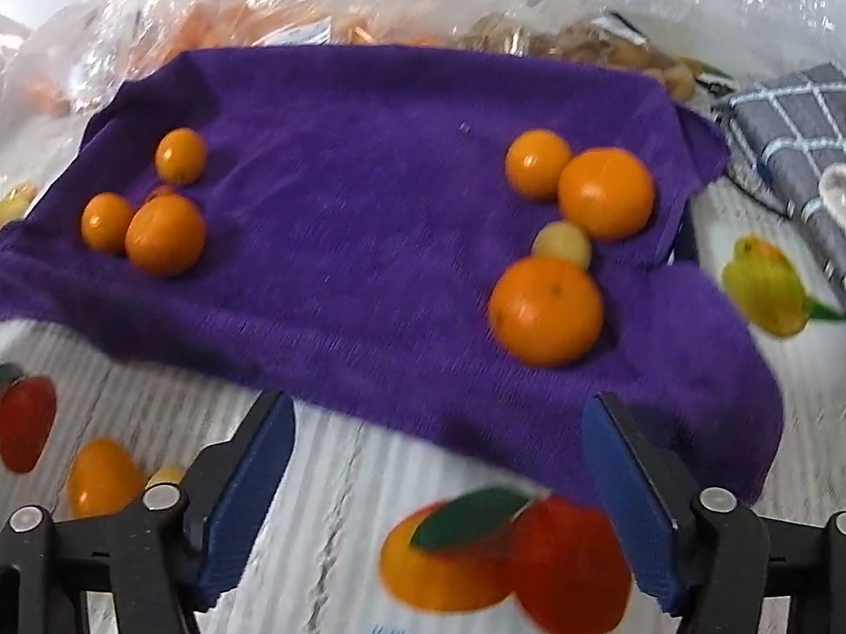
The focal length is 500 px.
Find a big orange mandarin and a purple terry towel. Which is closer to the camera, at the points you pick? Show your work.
Big orange mandarin: at (547, 307), depth ~ 16.6 cm
Purple terry towel: at (367, 224), depth ~ 23.2 cm
Comparison: 16.6 < 23.2
Closer to the camera: big orange mandarin
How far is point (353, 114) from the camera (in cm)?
29.4
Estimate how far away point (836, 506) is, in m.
0.133
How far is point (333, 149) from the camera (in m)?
0.273
